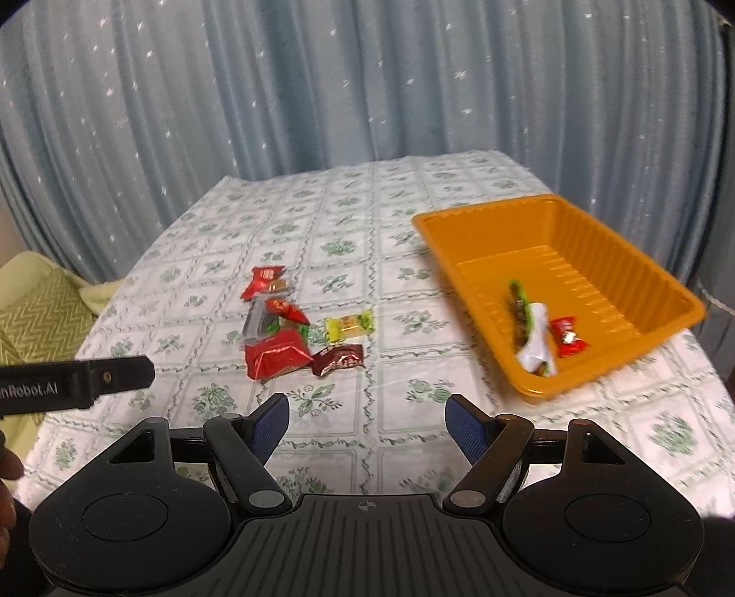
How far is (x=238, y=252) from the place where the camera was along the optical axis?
0.535m

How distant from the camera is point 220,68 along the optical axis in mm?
684

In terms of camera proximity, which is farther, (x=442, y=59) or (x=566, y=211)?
(x=442, y=59)

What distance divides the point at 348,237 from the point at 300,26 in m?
0.664

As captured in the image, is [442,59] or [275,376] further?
[442,59]

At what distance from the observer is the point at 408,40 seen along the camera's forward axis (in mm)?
667

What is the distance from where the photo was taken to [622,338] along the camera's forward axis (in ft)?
0.903

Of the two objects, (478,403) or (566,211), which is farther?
(566,211)

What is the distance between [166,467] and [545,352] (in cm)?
27.5

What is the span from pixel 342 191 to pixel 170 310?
0.408 meters

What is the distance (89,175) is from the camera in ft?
2.754

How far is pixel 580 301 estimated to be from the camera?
32.7cm

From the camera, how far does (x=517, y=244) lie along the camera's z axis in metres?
0.414

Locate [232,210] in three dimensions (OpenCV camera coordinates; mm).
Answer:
(-301, -244, 709)

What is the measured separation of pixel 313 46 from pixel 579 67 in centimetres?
71.4

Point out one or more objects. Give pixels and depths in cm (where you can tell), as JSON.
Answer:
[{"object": "cushion", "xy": [36, 316]}, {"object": "curtain", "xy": [321, 92], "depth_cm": 72.0}, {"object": "orange tray", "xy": [464, 262]}, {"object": "snacks", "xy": [279, 356], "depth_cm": 31.0}]

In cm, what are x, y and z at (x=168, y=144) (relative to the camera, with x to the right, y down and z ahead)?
(-59.0, -51.9, 80.9)

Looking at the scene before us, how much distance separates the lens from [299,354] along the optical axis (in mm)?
311
